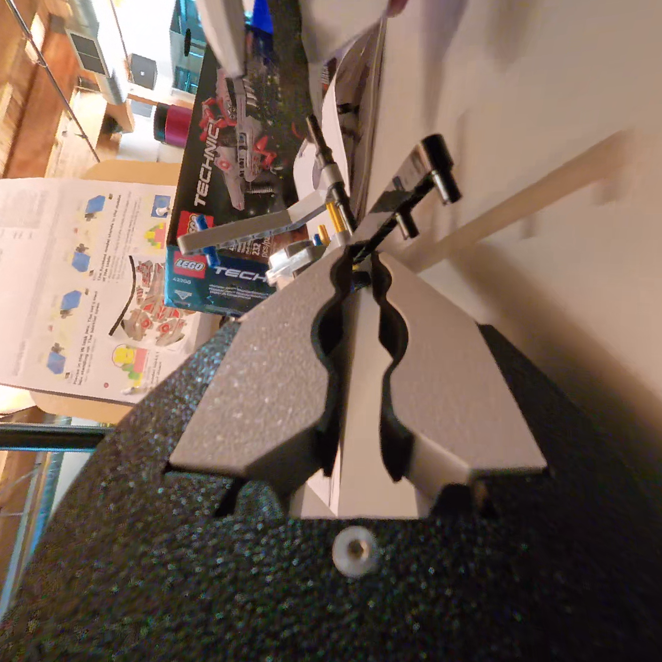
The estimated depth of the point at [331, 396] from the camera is 79 mm.
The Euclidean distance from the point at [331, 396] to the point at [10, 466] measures 7044 mm.
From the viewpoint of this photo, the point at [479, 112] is 138 mm away.
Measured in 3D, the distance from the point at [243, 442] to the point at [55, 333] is 558 mm.
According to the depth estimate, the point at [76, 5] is 3935 mm from the camera.
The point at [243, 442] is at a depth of 72 mm.
